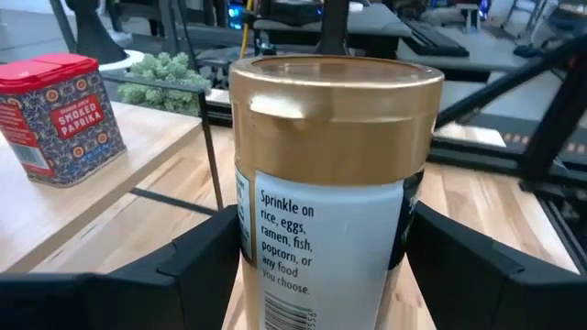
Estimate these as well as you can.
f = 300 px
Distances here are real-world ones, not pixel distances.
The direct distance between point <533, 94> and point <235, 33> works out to 105.0 inches.
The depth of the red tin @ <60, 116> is 8.1 inches.
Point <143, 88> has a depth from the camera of 19.5 inches.
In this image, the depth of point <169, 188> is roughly 17.9 inches.
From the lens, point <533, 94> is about 105.0 inches away.
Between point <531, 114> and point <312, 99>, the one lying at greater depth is point <531, 114>.
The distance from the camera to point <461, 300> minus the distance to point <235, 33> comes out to -81.2 inches.
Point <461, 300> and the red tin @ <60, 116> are 10.0 inches apart.
